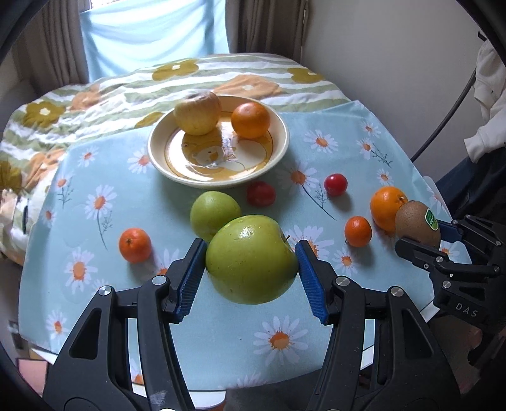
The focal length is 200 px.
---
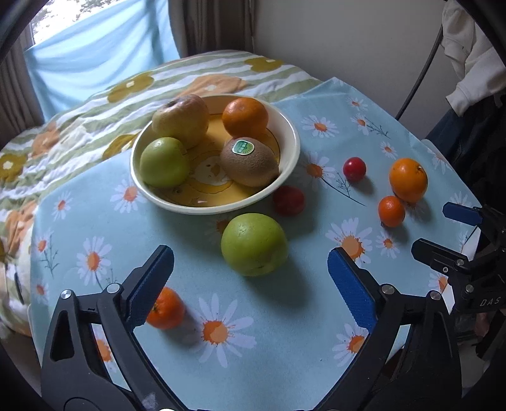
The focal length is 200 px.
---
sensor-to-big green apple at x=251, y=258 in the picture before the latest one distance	0.092 m
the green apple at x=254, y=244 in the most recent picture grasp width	0.050 m
